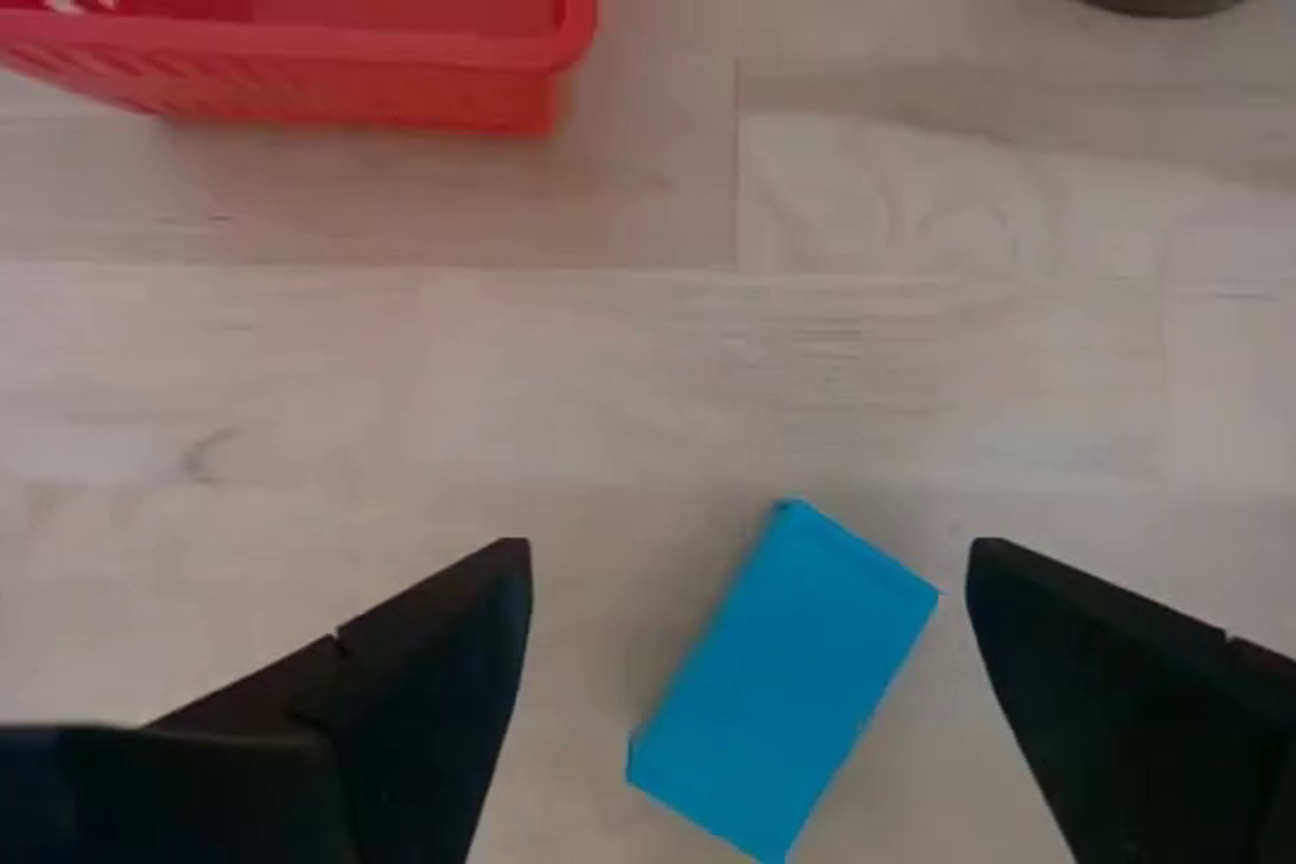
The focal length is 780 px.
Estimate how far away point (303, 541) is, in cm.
16.0
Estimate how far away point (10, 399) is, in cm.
15.9
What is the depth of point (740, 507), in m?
0.164
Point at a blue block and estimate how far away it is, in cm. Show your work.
Position in the image: (742, 747)
Edge pixels: (704, 635), (860, 730)
Apparent size = sqrt((860 - 704)^2 + (730 - 635)^2) = 183 px
True size ≈ 3.4 cm
Depth = focal length * true size / apparent size = 780 * 3.4 / 183 = 14.5 cm
